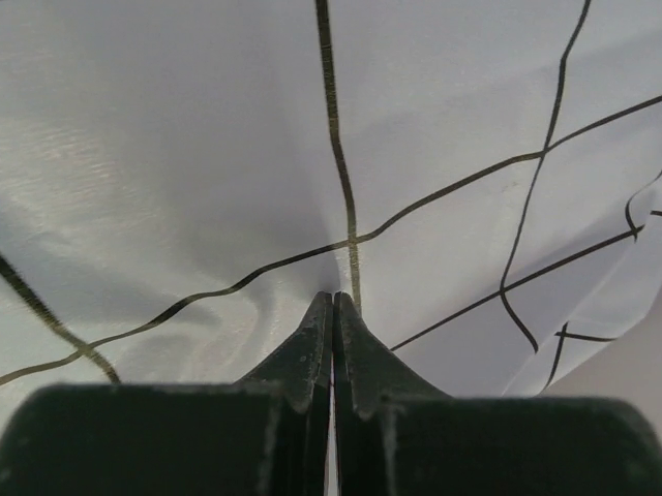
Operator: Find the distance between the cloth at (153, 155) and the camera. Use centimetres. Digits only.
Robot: 9.9
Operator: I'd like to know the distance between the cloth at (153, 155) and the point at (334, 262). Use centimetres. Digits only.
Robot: 6.9
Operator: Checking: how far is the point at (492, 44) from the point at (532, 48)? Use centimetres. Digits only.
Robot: 1.6
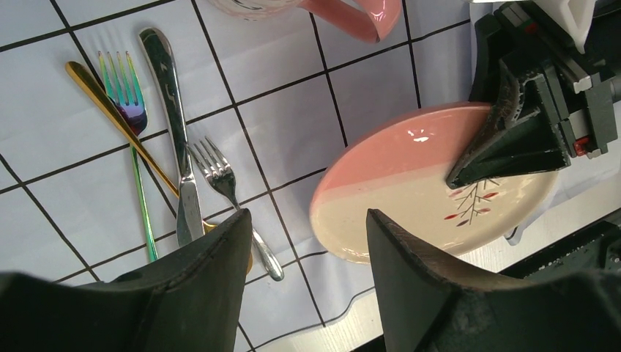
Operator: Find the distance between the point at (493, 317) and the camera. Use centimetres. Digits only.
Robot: 4.9
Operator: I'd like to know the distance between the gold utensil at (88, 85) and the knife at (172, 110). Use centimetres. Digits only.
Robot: 5.5
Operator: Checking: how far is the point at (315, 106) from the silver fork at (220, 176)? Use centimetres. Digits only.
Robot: 10.1
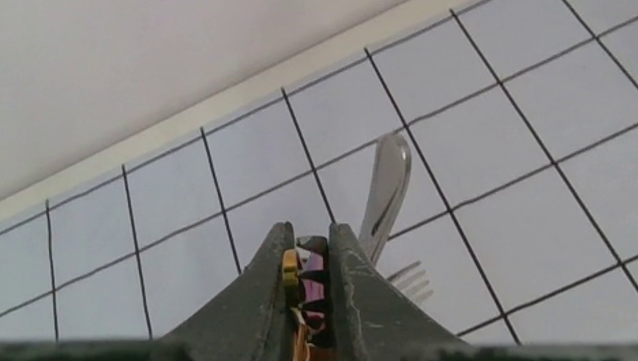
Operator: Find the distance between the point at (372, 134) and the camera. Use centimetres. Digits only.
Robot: 47.5
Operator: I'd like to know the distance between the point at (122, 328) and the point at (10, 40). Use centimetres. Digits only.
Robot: 23.7
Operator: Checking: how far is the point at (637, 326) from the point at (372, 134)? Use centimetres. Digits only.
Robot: 22.9
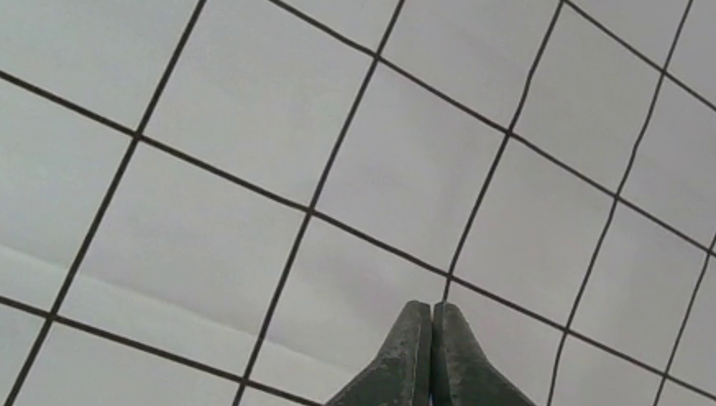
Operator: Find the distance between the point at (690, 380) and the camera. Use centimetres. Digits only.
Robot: 41.8
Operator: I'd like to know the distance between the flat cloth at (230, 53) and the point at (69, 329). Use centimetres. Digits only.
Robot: 13.7
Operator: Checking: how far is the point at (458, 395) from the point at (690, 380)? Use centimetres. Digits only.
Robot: 39.1
